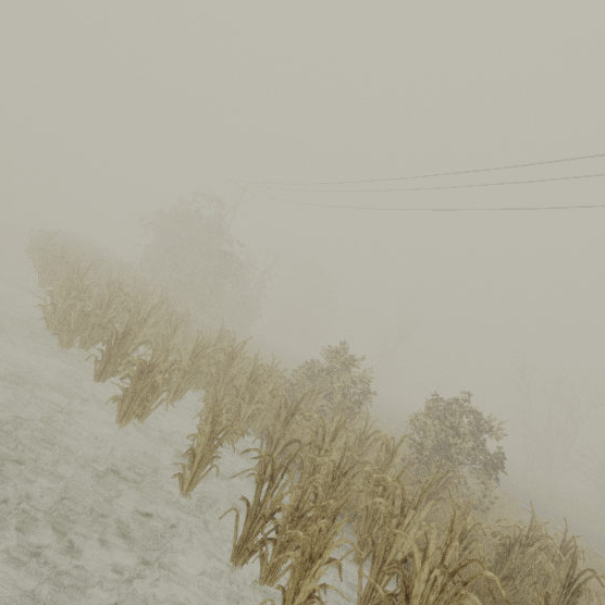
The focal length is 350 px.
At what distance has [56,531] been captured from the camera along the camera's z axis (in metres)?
3.30

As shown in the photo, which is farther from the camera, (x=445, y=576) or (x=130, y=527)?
(x=445, y=576)

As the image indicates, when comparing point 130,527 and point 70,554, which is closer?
point 70,554

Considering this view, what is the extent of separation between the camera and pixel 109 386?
289 inches

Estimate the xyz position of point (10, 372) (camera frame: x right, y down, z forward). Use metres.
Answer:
(-4.97, 1.21, 6.00)

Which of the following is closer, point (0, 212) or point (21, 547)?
point (21, 547)

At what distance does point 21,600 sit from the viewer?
258cm

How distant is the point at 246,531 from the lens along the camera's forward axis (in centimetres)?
374

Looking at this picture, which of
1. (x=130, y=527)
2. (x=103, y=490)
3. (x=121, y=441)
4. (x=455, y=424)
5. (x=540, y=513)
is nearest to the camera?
(x=130, y=527)

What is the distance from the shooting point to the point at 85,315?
785 cm

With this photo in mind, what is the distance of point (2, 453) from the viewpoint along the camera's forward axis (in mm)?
4021

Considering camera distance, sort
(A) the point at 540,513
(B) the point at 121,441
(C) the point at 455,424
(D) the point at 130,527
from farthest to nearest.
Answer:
1. (A) the point at 540,513
2. (C) the point at 455,424
3. (B) the point at 121,441
4. (D) the point at 130,527

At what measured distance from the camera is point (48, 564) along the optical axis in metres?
2.95

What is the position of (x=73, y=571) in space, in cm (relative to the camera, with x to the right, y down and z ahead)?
(-199, 235, 298)

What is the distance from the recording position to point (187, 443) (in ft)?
20.9

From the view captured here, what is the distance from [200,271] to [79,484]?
57.8 ft

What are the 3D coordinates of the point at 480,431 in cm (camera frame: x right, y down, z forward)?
(494, 360, 941)

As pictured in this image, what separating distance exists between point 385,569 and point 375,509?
5.46 feet

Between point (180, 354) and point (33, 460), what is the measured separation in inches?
175

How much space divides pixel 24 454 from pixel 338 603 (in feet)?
13.6

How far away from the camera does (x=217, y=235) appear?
71.4 ft
